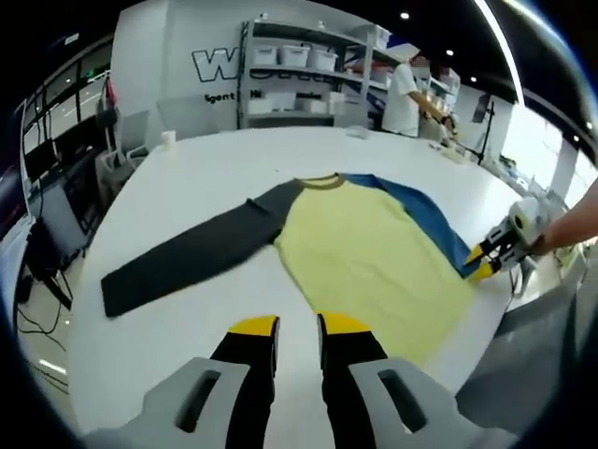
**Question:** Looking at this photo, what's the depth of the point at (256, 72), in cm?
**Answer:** 194.9

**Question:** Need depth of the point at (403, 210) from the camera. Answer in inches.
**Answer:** 15.7

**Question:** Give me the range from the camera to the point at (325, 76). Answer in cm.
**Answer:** 226.4

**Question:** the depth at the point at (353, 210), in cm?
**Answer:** 38.4

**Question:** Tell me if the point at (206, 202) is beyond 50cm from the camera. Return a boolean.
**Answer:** false

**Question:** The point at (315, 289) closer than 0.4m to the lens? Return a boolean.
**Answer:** true

